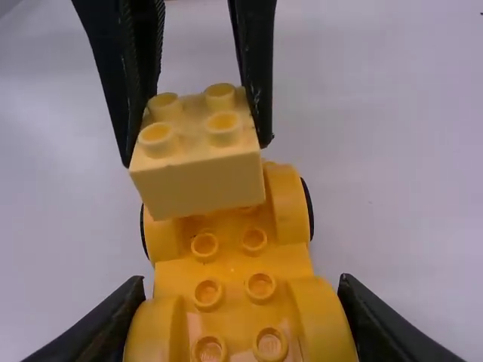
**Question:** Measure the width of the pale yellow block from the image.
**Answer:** It's about 3.2 centimeters across.

